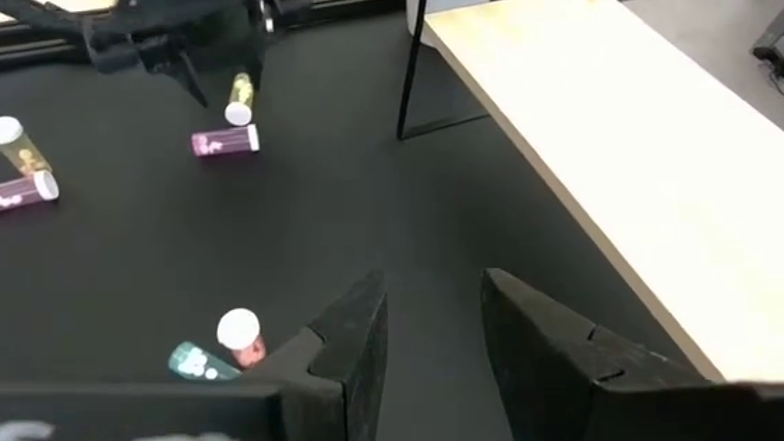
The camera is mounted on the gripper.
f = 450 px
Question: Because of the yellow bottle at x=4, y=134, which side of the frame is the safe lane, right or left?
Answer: right

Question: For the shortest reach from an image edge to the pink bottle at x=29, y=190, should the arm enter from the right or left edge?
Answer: left

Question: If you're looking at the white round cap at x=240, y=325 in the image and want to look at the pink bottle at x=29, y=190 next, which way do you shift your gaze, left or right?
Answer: left

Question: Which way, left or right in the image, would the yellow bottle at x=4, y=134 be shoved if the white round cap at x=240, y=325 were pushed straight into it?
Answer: left

